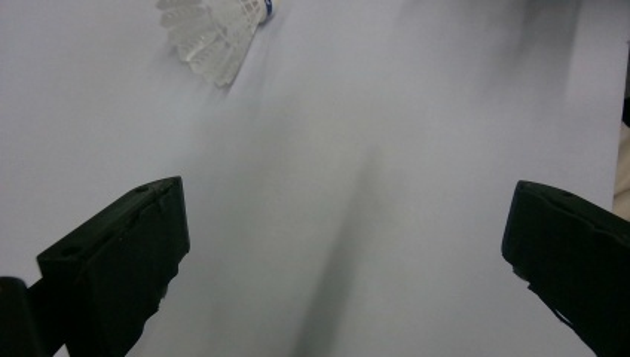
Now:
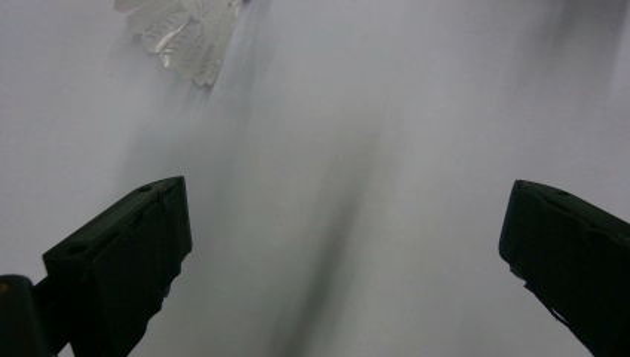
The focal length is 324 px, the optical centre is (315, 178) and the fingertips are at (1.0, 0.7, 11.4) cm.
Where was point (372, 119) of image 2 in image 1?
[363, 118]
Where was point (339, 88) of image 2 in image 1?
[335, 92]
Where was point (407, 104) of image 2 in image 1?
[393, 106]
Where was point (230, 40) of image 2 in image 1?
[247, 53]
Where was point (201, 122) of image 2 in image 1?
[218, 116]
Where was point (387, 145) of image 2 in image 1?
[376, 139]
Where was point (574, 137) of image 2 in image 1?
[538, 136]
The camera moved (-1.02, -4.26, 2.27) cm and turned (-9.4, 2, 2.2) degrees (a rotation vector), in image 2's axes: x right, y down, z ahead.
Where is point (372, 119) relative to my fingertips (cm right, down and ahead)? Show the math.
Match in image 1: (363, 118)
Lens distortion: small
Corrected for the turn = (363, 118) rotated by (9.4, -2, -2.2) degrees = (350, 59)
Parallax in y = 59 - 119 = -60 px
Pixels from centre = 59 - 178 = -119 px
Depth = (focal length · move down - pixels from centre · move ahead) / parallax = (324 · (-4.26) - (-119) · 2.27) / (-60) = (-1380.24 - (-270.13)) / (-60) = -1110.11 / (-60) = 18.5 cm
Right of the camera = (x - centre x) · depth / focal length = (372 - 315) · 18.5 / 324 = 3.3 cm
Down from the camera = (y - centre y) · depth / focal length = (119 - 178) · 18.5 / 324 = -3.4 cm
Offset = (right, down, depth) - fingertips = (3.3, -3.4, 18.5) - (1.0, 0.7, 11.4) = (2.3, -4.1, 7.1) cm
Between the fingers? no
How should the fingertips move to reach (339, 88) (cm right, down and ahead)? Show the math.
Match in image 1: (335, 92)
Lens distortion: small
Corrected for the turn = (335, 92) rotated by (9.4, -2, -2.2) degrees = (320, 32)
Parallax in y = 32 - 88 = -56 px
Pixels from centre = 32 - 178 = -146 px
Depth = (focal length · move down - pixels from centre · move ahead) / parallax = (324 · (-4.26) - (-146) · 2.27) / (-56) = (-1380.24 - (-331.42)) / (-56) = -1048.82 / (-56) = 18.7 cm
Right of the camera = (x - centre x) · depth / focal length = (339 - 315) · 18.7 / 324 = 1.4 cm
Down from the camera = (y - centre y) · depth / focal length = (88 - 178) · 18.7 / 324 = -5.2 cm
Offset = (right, down, depth) - fingertips = (1.4, -5.2, 18.7) - (1.0, 0.7, 11.4) = (0.4, -5.9, 7.3) cm
Between the fingers? no
